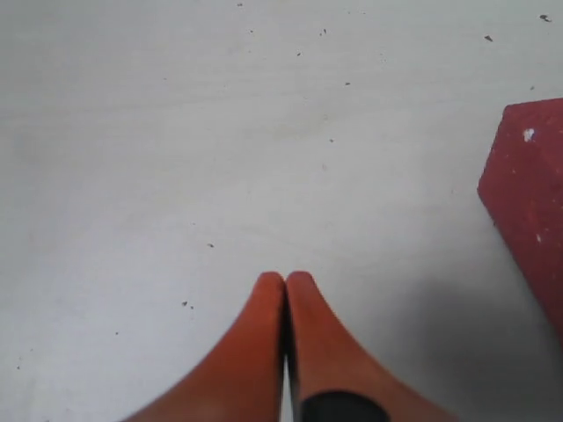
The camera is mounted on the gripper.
Of the point at (188, 184) and the point at (478, 399), the camera is closer to the point at (478, 399).
The range from the camera to the point at (69, 280) is 203mm.
The range from the camera to the point at (545, 281) is 169mm.
Of the point at (131, 283) and the point at (289, 88), the one with the larger depth is the point at (289, 88).
